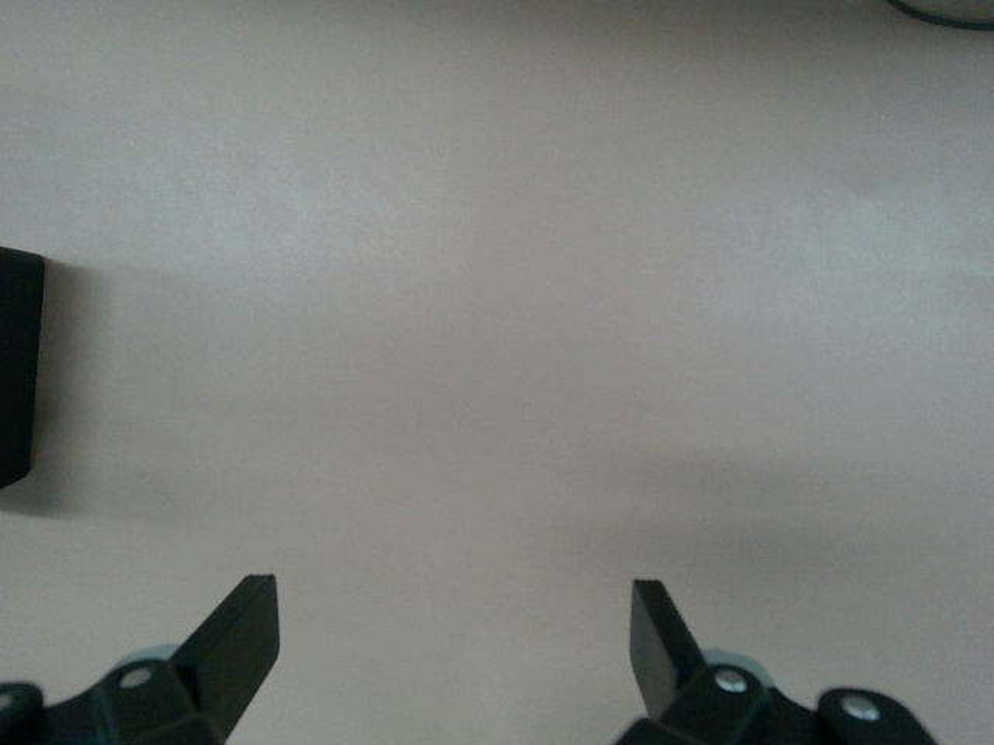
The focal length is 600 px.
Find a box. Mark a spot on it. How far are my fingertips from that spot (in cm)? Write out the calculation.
Where the fingertips would meet: pixel (461, 593), depth ≈ 16.4 cm
Box: pixel (16, 371), depth ≈ 55.5 cm
Ahead = object depth - fingertip depth = 55.5 - 16.4 = 39.1 cm
Right of the fingertips ≈ -44.1 cm
Down from the fingertips ≈ -6.3 cm
Total distance = sqrt(ahead^2 + right^2 + down^2) = sqrt(39.1^2 + (-44.1)^2 + (-6.3)^2) = 59.3 cm
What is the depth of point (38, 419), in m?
0.590
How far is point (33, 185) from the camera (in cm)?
56.7
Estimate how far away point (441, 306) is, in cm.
57.7
